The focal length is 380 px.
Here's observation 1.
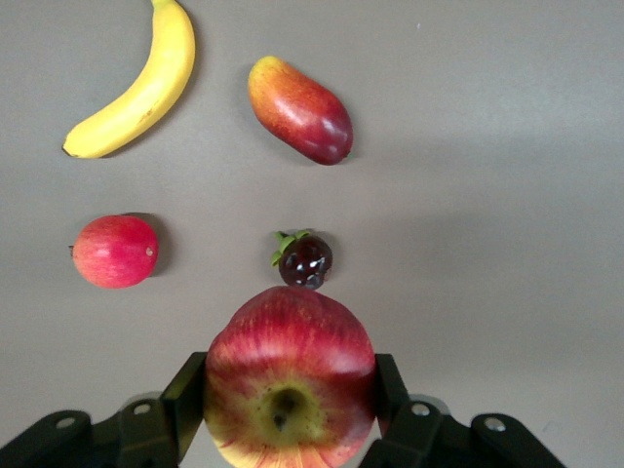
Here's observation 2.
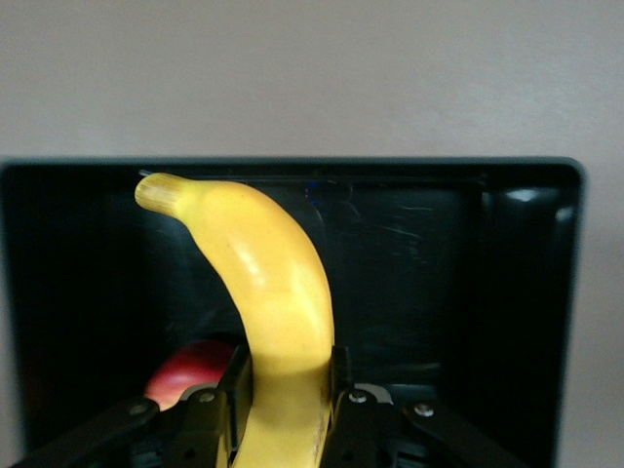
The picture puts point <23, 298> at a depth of 22.4 cm.
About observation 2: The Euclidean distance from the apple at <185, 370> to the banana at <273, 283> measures 15.9 cm.
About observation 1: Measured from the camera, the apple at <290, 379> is 12.9 cm away.
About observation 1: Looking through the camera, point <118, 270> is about 37.2 cm away.
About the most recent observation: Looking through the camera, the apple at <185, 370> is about 25.7 cm away.
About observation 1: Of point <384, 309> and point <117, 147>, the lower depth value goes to point <117, 147>.
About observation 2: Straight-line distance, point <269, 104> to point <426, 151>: 12.7 cm.
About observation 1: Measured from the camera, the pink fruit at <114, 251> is 36.4 cm away.
